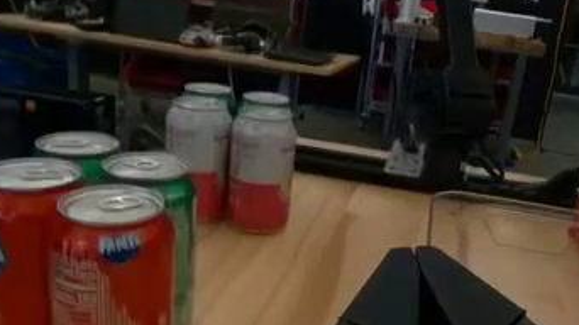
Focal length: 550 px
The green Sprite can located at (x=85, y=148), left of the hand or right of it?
left
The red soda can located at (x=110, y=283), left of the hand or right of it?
left
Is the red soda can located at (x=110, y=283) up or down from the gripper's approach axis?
down
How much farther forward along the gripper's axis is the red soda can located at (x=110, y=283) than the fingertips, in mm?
146 mm
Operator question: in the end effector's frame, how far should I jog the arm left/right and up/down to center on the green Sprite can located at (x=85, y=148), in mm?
199 mm to the left; 53 mm down
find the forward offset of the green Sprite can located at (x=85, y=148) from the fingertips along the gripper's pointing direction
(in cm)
26.5 cm
